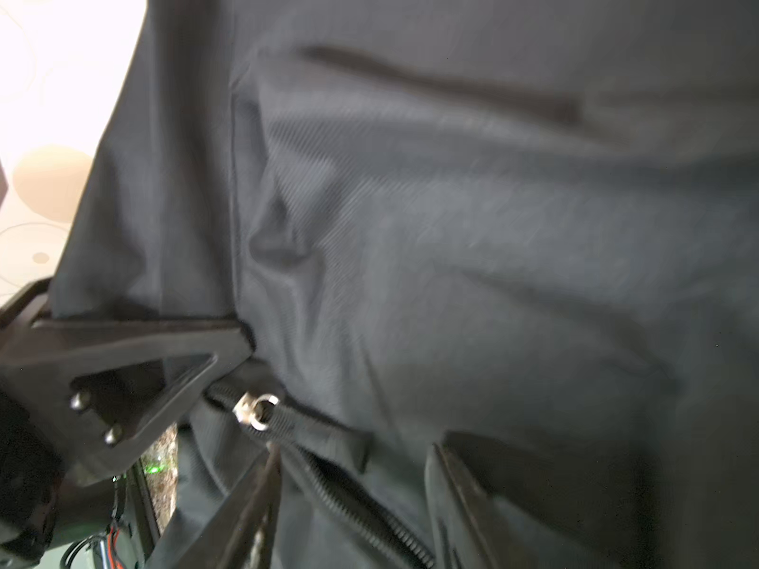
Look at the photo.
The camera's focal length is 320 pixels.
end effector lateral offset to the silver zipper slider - 4.6 centimeters left
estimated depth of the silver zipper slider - 13.5 centimeters
